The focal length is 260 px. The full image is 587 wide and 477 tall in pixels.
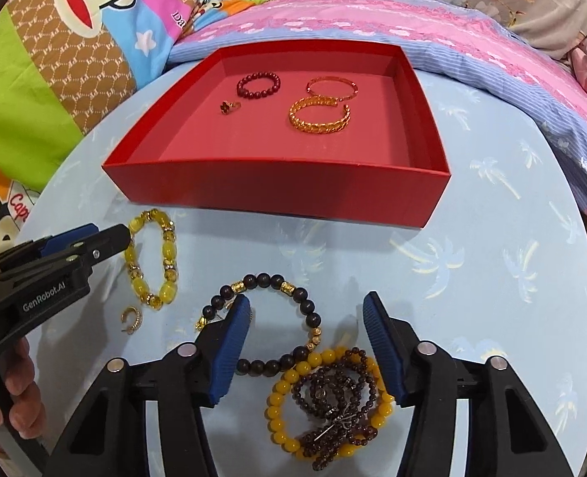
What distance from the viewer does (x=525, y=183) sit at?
15.9 centimetres

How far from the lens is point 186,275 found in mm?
157

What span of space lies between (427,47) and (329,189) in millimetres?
311

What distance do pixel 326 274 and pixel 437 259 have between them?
0.232 ft

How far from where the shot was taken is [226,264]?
157 mm

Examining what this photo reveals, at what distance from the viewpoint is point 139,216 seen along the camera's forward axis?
182 millimetres

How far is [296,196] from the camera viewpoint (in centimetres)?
14.9

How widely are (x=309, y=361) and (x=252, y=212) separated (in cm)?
10.4

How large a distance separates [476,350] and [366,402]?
70mm

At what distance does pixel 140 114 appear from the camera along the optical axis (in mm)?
299

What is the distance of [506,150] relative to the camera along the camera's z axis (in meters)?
0.18

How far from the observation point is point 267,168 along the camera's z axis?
13.2cm

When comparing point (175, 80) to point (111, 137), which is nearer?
point (111, 137)

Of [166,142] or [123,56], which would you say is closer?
[166,142]

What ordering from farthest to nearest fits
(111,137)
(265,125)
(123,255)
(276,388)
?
1. (111,137)
2. (265,125)
3. (123,255)
4. (276,388)

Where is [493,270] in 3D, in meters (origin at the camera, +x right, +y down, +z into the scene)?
(0.130, 0.022, 0.129)

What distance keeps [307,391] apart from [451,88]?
1.208ft

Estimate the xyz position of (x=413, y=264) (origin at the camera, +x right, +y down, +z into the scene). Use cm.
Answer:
(7.2, 1.6, 14.1)

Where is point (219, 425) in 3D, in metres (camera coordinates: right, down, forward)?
(-0.042, 0.100, 0.107)

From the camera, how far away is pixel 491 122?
0.21 meters

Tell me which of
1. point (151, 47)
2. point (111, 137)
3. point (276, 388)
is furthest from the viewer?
point (151, 47)

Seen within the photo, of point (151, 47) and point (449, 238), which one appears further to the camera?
point (151, 47)

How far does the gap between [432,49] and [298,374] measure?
1.330 feet
